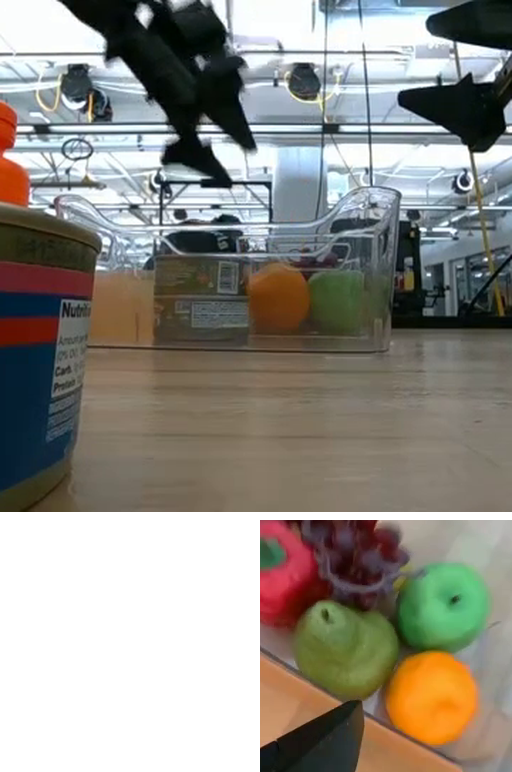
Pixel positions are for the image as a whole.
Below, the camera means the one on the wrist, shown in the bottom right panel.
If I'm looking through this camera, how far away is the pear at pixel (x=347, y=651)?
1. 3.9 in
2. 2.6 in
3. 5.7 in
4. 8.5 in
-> 4
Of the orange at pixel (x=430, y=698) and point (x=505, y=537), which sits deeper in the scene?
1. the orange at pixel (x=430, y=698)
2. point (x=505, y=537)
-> 2
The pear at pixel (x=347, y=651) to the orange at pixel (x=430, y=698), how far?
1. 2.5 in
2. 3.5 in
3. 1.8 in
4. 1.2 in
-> 1
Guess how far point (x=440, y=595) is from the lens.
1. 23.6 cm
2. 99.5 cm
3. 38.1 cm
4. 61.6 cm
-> 1
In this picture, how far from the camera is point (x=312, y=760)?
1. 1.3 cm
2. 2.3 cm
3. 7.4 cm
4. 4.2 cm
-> 3
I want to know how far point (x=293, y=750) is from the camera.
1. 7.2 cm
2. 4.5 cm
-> 1
